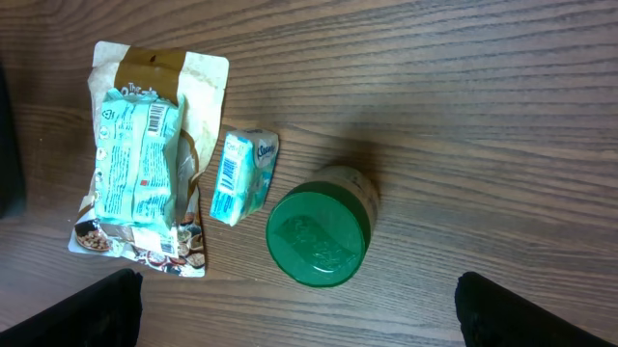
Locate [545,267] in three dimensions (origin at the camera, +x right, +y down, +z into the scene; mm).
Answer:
(179, 72, 232)

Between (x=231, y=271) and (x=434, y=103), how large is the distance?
0.826 feet

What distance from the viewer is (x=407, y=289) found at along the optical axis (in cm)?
27.1

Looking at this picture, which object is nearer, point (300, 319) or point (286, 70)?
point (286, 70)

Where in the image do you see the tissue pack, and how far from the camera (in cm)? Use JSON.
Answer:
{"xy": [241, 173], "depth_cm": 23.9}

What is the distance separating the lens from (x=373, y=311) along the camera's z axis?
0.285 m

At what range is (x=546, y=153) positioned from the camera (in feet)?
0.712

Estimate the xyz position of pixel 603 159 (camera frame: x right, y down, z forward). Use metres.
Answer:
(0.199, -0.008, 0.208)

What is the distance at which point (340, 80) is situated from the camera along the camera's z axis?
0.252 metres

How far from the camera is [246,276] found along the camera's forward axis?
0.323 m

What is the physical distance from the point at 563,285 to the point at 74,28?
0.504 m

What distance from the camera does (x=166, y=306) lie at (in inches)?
14.59

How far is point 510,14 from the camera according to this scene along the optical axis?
0.207 metres

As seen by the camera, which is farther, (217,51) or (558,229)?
(217,51)

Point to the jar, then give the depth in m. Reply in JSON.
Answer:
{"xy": [319, 236], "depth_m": 0.194}

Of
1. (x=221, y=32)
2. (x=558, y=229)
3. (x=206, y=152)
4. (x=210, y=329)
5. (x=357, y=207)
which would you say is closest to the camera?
(x=357, y=207)

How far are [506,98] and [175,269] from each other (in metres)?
0.337

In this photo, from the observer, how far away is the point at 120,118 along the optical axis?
278 mm

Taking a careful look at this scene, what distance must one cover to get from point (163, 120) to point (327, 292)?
217mm
